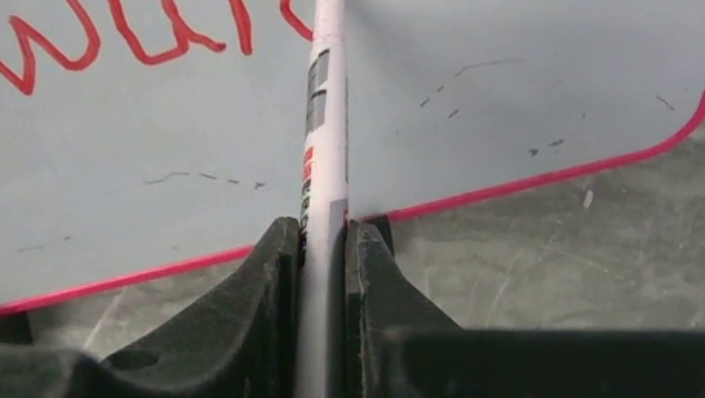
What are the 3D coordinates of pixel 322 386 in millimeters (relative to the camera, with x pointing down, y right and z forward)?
(31, -5, 112)

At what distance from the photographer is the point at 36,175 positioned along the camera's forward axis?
0.21 metres

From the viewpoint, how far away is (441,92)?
8.91 inches

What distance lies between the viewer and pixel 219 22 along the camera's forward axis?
0.18 meters

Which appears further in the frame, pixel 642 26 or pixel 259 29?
pixel 642 26

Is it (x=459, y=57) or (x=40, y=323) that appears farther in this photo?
(x=40, y=323)

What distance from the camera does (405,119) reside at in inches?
9.15

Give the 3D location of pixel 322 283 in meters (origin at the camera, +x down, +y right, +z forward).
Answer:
(0.016, -0.006, 0.126)

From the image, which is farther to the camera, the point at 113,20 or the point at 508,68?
the point at 508,68

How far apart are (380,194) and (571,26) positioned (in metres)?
0.09

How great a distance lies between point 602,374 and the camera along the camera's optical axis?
0.03 metres

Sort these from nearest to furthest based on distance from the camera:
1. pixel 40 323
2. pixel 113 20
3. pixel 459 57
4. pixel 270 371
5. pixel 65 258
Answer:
pixel 270 371 → pixel 113 20 → pixel 459 57 → pixel 65 258 → pixel 40 323

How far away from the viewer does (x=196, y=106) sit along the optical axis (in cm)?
20.6

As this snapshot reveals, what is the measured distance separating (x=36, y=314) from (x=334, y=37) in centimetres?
20.1

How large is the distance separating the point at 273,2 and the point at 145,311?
0.17m

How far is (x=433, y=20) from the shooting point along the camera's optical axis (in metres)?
0.20

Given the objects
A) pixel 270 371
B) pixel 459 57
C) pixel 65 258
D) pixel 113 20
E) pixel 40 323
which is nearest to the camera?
pixel 270 371

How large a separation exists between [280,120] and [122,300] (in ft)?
0.42

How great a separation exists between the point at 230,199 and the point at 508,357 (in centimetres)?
21.6

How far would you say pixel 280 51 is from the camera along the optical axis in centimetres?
19.5

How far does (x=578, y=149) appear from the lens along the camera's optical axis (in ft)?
0.88

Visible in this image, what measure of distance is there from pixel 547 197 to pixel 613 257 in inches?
1.64

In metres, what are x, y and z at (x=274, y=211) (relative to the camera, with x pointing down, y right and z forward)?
(0.004, -0.030, 0.255)
